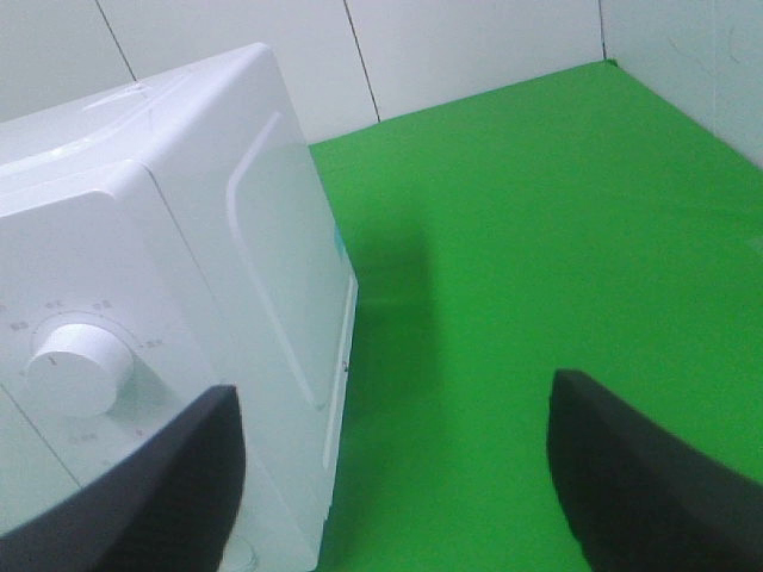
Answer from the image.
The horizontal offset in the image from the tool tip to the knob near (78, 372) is 12.2 centimeters to the left.
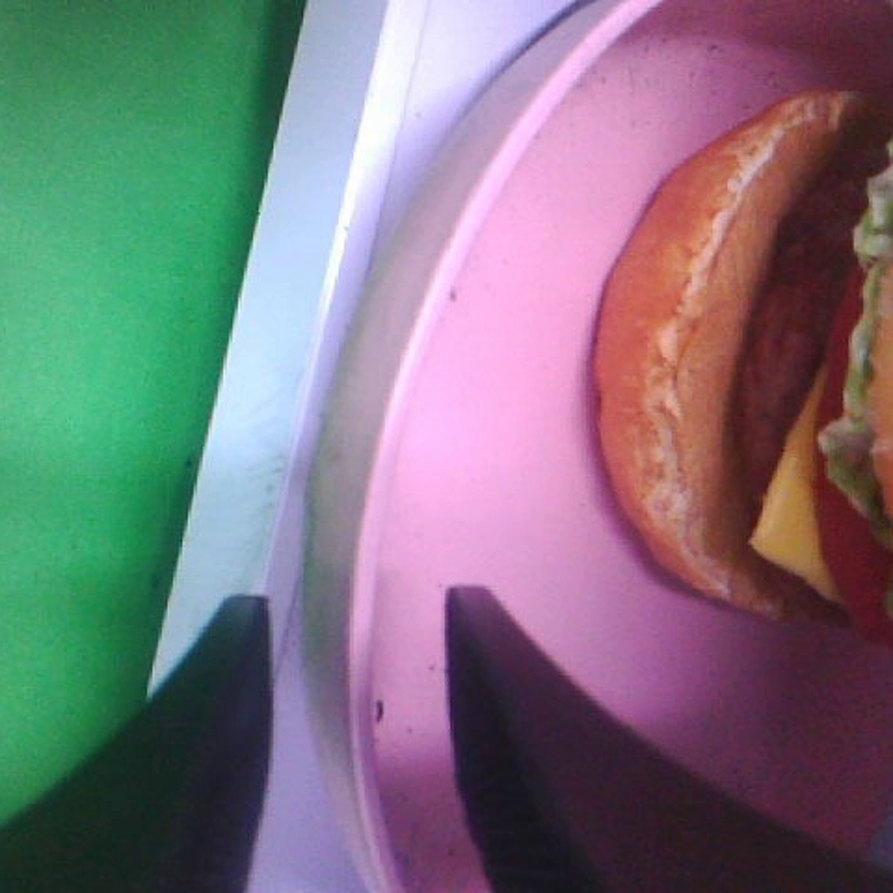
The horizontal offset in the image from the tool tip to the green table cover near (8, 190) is 6.3 centimeters to the left.
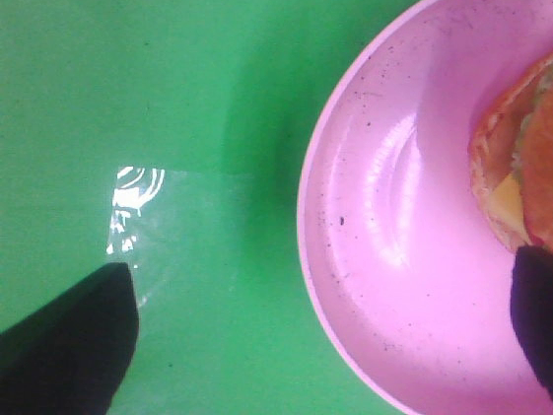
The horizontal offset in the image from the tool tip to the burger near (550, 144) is 7.2 centimeters to the right.
